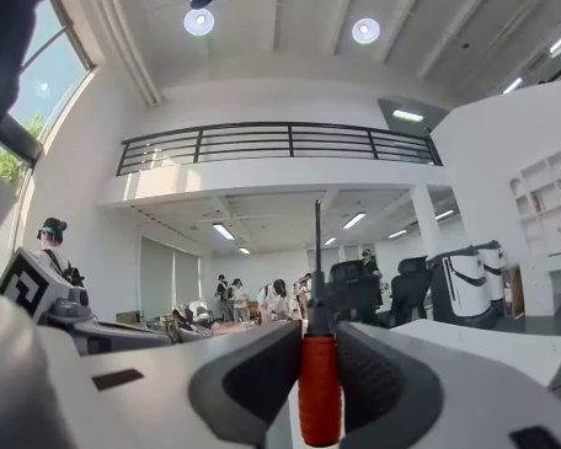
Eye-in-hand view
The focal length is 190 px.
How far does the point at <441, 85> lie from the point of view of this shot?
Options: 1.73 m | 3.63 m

3.63 m

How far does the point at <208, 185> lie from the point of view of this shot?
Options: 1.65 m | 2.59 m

2.59 m

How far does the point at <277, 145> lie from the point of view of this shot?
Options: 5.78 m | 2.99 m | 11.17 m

2.99 m

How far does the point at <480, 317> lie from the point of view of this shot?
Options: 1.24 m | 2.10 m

1.24 m

